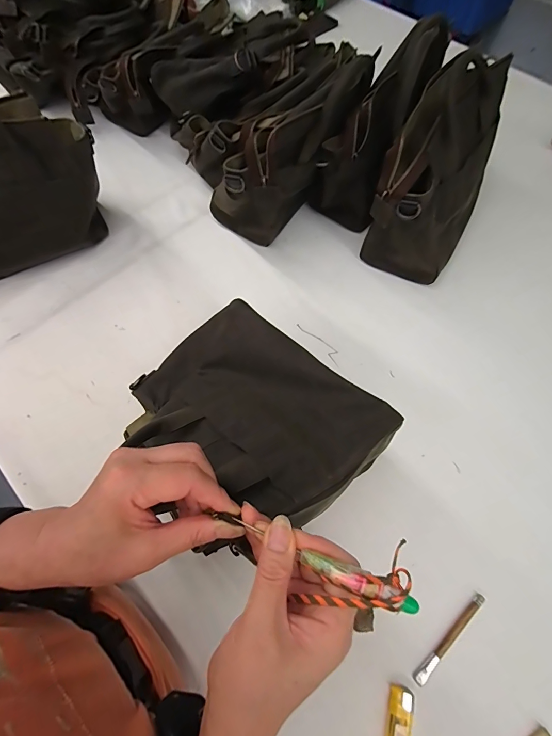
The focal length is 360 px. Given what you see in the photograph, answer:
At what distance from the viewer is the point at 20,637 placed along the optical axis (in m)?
0.210

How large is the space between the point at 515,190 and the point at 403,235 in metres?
0.365

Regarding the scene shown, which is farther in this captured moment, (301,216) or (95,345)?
(301,216)

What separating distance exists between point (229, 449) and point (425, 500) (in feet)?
0.858

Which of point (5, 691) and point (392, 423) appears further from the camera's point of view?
point (392, 423)

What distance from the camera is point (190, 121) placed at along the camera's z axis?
22.04 inches

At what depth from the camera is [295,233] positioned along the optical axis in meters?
0.606

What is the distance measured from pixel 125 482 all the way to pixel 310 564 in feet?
0.400

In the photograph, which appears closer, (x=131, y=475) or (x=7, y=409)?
(x=131, y=475)

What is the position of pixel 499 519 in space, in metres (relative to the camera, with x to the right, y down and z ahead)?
(0.267, 0.181, 0.426)

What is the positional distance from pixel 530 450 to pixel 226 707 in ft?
1.552

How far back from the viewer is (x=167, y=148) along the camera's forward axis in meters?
0.699

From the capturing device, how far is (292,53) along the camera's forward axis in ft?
1.917

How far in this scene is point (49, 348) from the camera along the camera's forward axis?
0.524 meters

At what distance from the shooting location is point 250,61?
514mm

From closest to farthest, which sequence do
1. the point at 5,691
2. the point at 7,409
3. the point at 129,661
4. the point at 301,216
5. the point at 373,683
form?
the point at 5,691, the point at 129,661, the point at 373,683, the point at 7,409, the point at 301,216

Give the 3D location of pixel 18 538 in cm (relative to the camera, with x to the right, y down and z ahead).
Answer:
(-16.5, 10.9, 22.8)

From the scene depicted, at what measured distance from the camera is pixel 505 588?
398mm

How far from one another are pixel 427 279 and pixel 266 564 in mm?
480

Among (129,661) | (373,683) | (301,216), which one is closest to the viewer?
(129,661)

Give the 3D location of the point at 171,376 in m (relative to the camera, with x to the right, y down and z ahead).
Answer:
(-0.129, 0.010, 0.439)

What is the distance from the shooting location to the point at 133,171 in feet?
2.197

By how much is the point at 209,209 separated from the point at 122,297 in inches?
8.36
